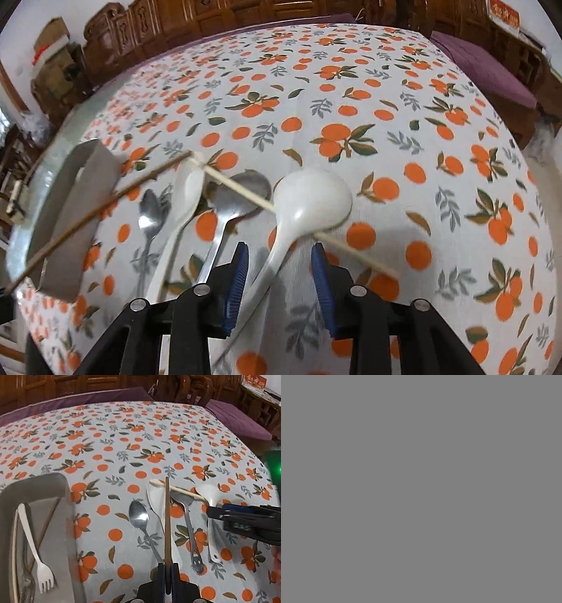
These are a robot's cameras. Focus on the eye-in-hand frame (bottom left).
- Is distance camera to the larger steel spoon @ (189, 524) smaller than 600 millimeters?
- Yes
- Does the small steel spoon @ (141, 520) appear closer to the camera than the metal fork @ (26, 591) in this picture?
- No
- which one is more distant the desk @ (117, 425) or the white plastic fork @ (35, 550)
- The desk is deeper.
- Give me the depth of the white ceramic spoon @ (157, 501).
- I'd estimate 29.3 centimeters.
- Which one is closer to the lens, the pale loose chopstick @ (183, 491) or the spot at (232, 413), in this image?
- Going with the pale loose chopstick @ (183, 491).
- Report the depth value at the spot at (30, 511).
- Depth: 26.4 centimeters.
